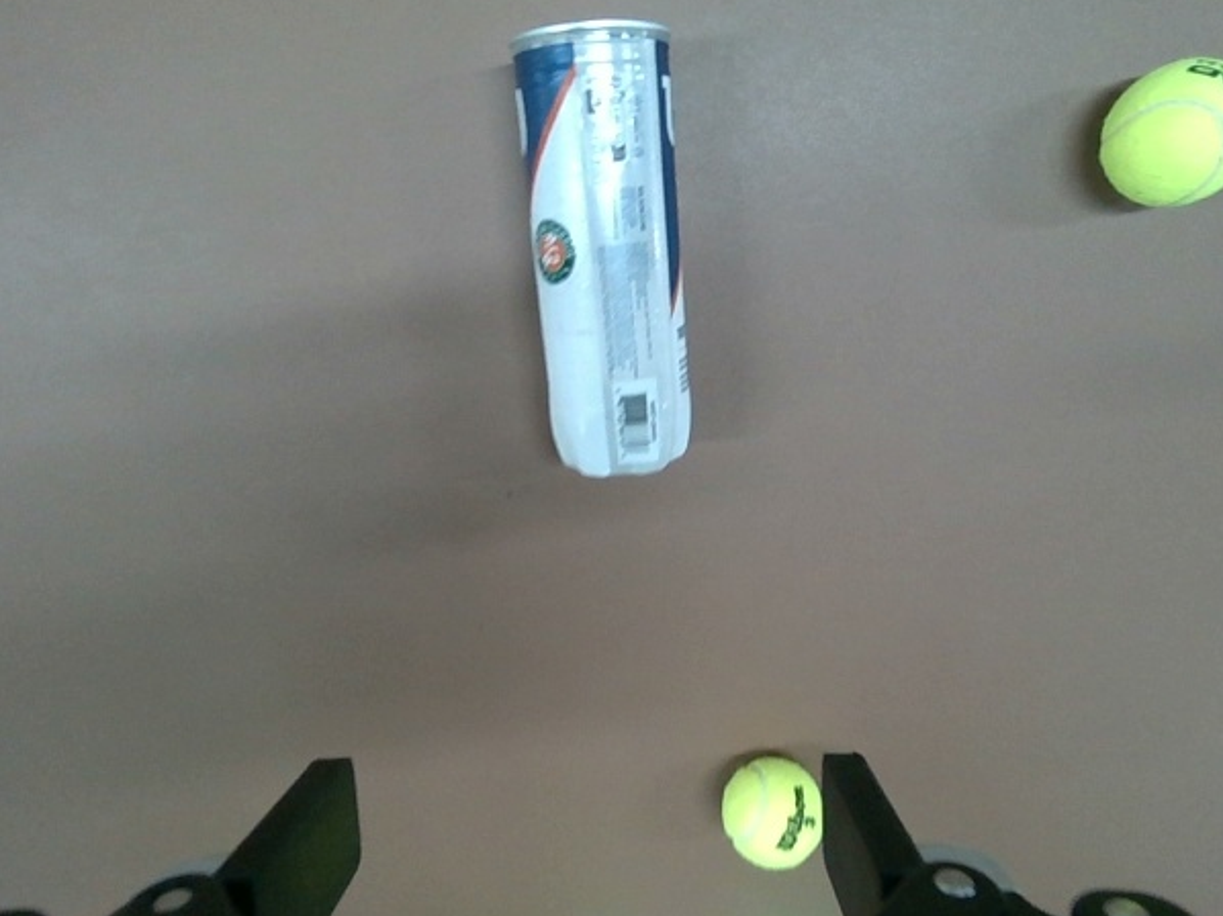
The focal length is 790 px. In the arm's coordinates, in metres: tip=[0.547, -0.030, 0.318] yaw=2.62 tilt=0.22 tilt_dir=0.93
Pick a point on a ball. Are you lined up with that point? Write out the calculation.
Ball: at (1185, 127)
Spot straight below the gripper: (628, 437)
Offset right in the picture ≈ 0.258 m
Offset up in the picture ≈ 0.145 m
Picture right, in the arm's axes = (cos(yaw), sin(yaw)) = (cos(2.62), sin(2.62)) = (-0.867, 0.498)
Picture up, in the arm's axes = (-sin(yaw), cos(yaw)) = (-0.498, -0.867)
Move = offset right × picture right + offset up × picture up = 0.258 × (-0.867, 0.498) + 0.145 × (-0.498, -0.867) = (-0.296, 0.003) m
Target = tip + move = (0.547, -0.030) + (-0.296, 0.003) = (0.251, -0.027) m
Distance to move = √((-0.296)² + 0.003²) = 0.296 m
Lined up (within 0.02 m)? 0.296 ≥ 0.02, so no
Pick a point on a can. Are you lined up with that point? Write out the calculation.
Can: at (594, 107)
Spot straight below the gripper: (628, 437)
Offset right in the picture ≈ -0.014 m
Offset up in the picture ≈ 0.153 m
Picture right, in the arm's axes = (cos(yaw), sin(yaw)) = (cos(2.62), sin(2.62)) = (-0.867, 0.498)
Picture up, in the arm's axes = (-sin(yaw), cos(yaw)) = (-0.498, -0.867)
Move = offset right × picture right + offset up × picture up = -0.014 × (-0.867, 0.498) + 0.153 × (-0.498, -0.867) = (-0.064, -0.140) m
Target = tip + move = (0.547, -0.030) + (-0.064, -0.140) = (0.483, -0.170) m
Distance to move = √((-0.064)² + (-0.140)²) = 0.154 m
Lined up (within 0.02 m)? 0.154 ≥ 0.02, so no
